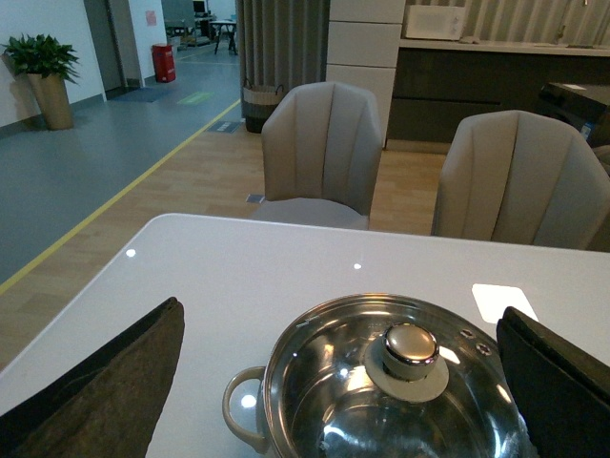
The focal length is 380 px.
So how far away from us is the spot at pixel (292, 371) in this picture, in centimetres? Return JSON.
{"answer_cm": 36.0}

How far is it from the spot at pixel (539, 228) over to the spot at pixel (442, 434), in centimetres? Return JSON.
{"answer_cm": 104.9}

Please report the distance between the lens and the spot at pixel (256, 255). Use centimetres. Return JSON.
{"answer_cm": 75.7}

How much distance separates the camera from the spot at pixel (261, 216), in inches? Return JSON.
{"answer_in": 59.1}

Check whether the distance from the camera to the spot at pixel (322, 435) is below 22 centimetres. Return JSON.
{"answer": false}

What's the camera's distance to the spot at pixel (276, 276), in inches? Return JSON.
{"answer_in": 27.5}

